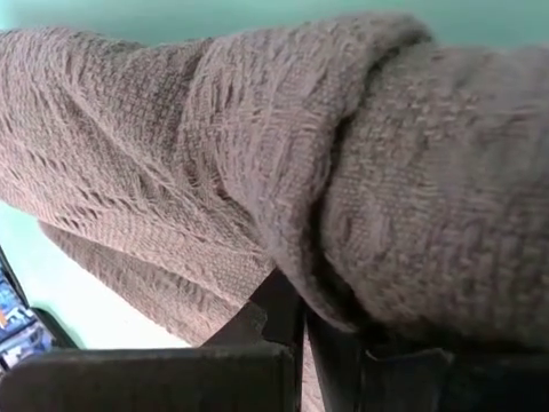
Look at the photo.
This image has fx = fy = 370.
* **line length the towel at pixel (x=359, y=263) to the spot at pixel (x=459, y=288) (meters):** 0.02
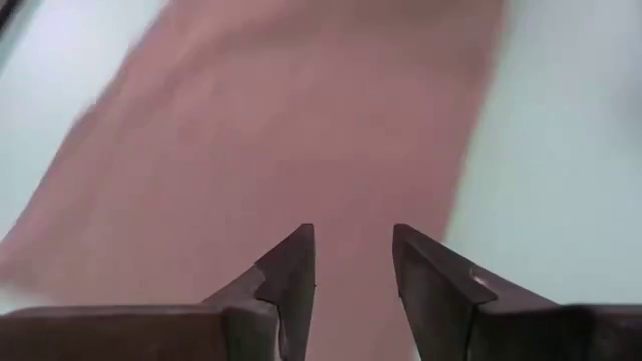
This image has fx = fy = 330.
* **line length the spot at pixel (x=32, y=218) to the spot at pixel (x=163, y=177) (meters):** 0.14
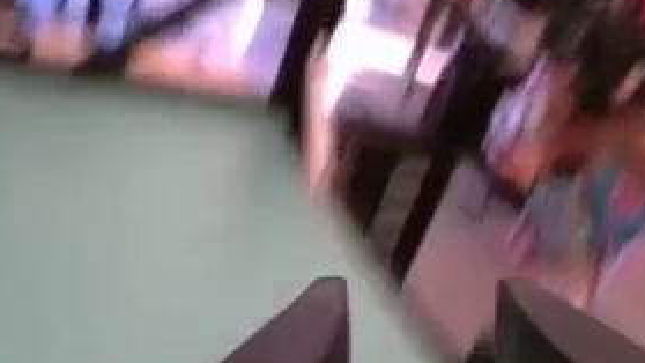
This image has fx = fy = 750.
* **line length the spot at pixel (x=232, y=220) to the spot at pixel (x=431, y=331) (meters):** 0.20
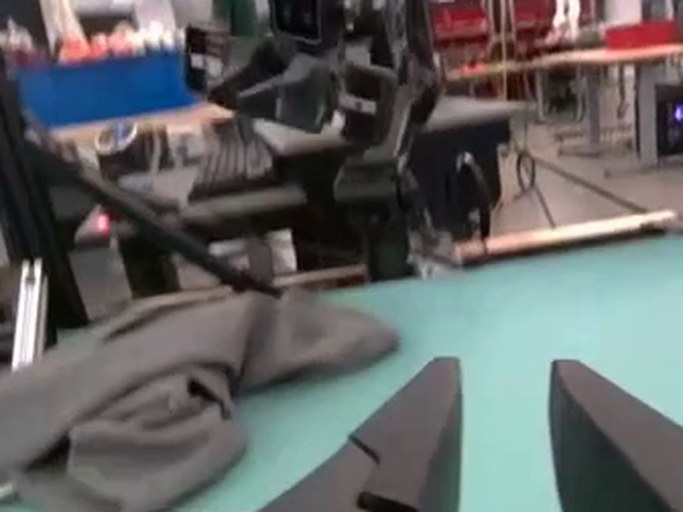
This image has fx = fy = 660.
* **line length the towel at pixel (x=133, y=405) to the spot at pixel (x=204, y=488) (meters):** 0.09
